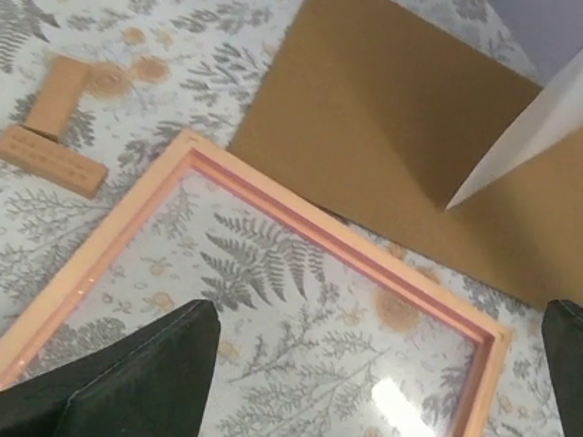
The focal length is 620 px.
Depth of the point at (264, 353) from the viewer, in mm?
Close to 479 mm.
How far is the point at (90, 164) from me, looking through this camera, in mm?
It's about 496 mm away.
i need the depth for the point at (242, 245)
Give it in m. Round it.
The point at (242, 245) sits about 0.52 m away.
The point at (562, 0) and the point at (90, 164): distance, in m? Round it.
Best guess: 0.62 m.
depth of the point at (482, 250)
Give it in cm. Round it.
Around 59 cm.
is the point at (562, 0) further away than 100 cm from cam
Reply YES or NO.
NO
